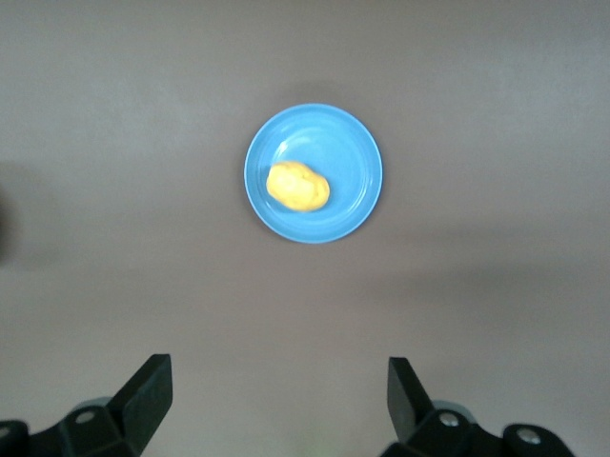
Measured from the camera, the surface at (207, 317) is 604 millimetres away.
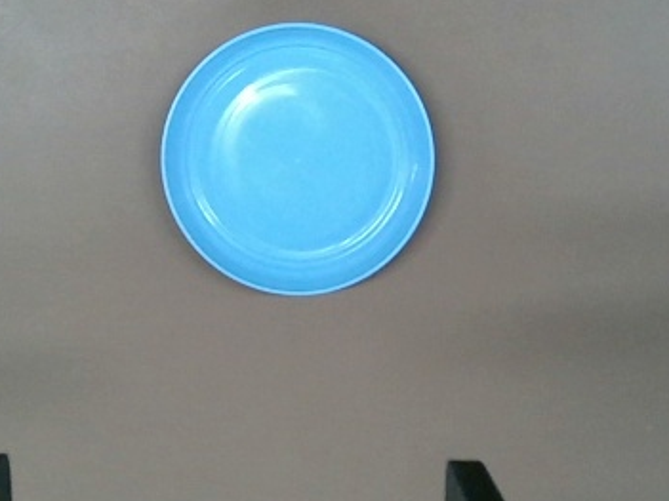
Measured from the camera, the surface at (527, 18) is 536 millimetres away.
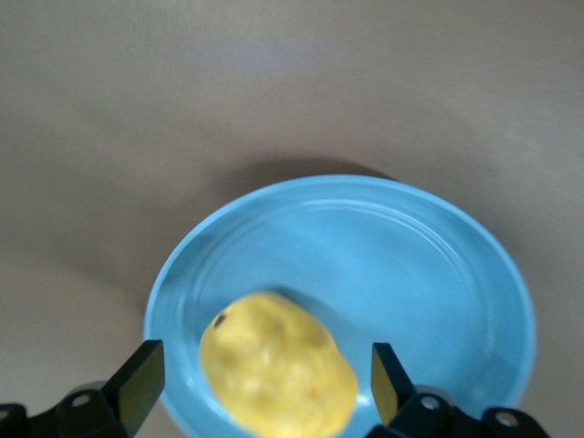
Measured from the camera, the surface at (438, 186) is 179 millimetres away.
